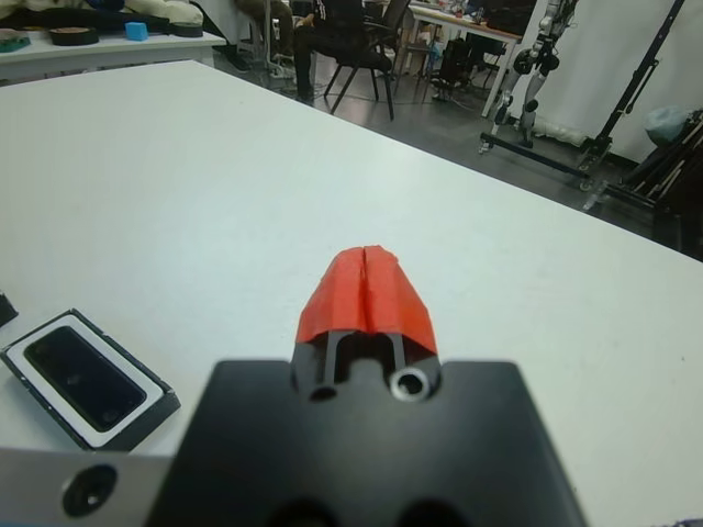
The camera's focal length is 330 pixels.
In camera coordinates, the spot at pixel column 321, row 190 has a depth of 44.1 centimeters.
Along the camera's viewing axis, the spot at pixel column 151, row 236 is 32.5 centimeters out.
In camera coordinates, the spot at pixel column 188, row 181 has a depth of 41.0 centimeters.
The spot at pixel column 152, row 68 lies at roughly 73.2 centimeters from the camera.
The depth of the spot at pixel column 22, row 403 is 19.8 centimeters.
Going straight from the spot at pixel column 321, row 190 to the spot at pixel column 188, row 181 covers 16.6 centimeters.
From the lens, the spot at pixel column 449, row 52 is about 339.9 centimeters away.
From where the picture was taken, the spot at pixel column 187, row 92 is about 64.5 centimeters away.
